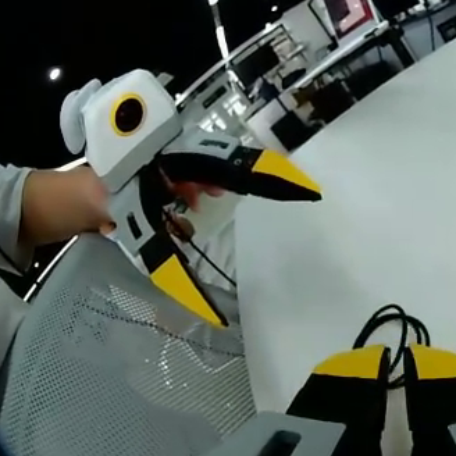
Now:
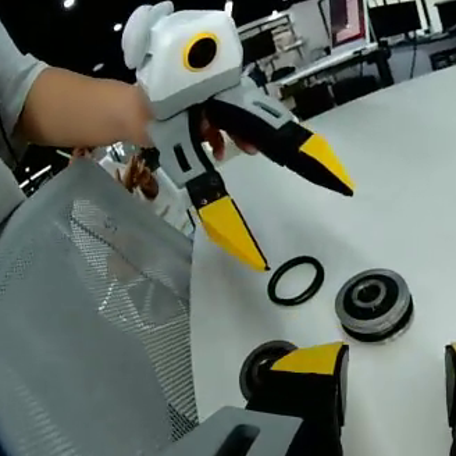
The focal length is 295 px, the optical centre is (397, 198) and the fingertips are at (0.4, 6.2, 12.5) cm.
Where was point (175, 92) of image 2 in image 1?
[118, 161]
